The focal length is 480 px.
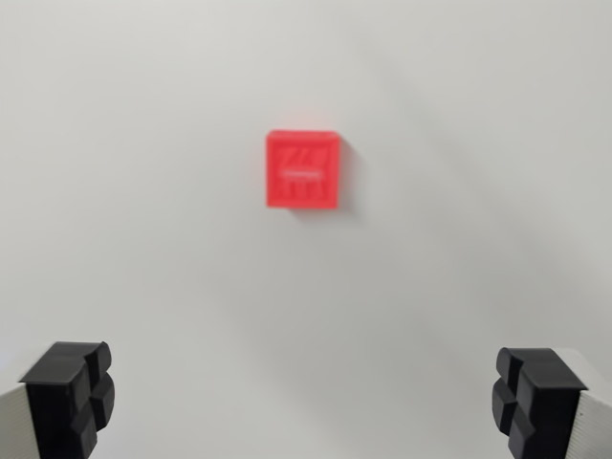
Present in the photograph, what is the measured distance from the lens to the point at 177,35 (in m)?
0.372

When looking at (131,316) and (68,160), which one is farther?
(131,316)

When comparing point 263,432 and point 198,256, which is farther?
point 263,432

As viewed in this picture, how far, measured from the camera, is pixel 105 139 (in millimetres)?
392

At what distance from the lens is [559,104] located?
390mm

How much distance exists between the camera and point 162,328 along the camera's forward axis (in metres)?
0.437

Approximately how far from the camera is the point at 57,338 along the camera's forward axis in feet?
1.435

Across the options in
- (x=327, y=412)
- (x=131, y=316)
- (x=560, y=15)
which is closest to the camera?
(x=560, y=15)

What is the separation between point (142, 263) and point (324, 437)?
240mm

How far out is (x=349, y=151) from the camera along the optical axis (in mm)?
398

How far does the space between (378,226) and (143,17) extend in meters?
0.246

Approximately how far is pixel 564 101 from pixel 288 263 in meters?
0.261

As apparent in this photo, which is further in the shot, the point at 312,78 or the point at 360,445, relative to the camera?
the point at 360,445

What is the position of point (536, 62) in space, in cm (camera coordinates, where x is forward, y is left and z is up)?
(38.1, -17.4, 13.2)

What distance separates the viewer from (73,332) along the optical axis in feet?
1.431

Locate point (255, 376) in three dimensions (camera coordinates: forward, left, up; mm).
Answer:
(452, 54, -135)

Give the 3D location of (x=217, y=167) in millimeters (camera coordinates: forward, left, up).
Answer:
(400, 80, 52)

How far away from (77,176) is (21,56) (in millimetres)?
98

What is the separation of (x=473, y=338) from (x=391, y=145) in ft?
0.634

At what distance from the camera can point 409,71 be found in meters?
0.382

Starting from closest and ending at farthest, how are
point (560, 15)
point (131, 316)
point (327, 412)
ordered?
point (560, 15)
point (131, 316)
point (327, 412)

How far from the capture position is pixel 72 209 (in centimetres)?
40.7

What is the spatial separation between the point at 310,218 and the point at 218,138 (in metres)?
0.100
